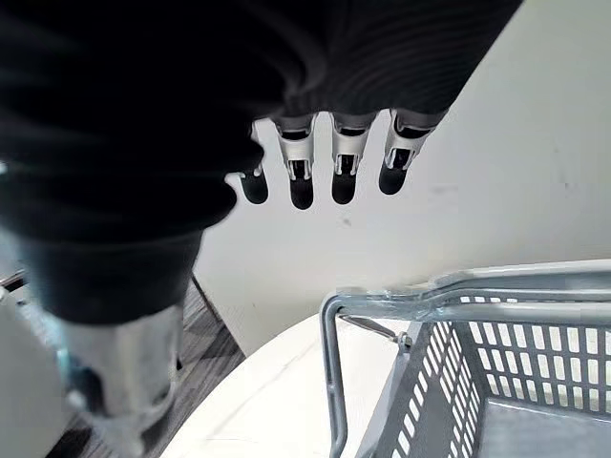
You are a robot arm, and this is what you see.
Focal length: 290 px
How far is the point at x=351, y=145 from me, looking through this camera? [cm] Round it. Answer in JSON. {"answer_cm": 14}
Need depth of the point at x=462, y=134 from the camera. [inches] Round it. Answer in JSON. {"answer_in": 20}
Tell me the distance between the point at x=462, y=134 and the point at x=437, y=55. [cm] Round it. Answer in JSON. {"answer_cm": 52}
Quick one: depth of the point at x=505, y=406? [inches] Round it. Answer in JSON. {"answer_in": 13}
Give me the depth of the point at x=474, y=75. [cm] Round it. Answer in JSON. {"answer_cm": 46}
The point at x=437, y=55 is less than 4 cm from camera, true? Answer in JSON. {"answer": false}
